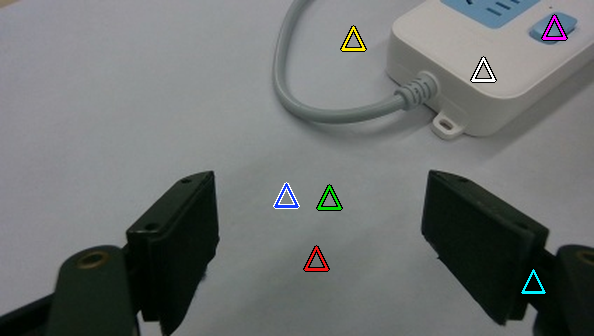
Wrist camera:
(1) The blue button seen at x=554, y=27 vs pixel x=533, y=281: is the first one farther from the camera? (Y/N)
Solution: Y
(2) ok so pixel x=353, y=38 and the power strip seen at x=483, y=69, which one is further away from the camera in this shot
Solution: pixel x=353, y=38
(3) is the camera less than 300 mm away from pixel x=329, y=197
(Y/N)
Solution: Y
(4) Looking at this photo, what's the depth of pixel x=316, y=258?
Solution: About 128 mm.
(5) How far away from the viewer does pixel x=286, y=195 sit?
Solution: 145 mm from the camera.
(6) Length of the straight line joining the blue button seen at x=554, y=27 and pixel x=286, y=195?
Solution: Just about 141 mm.
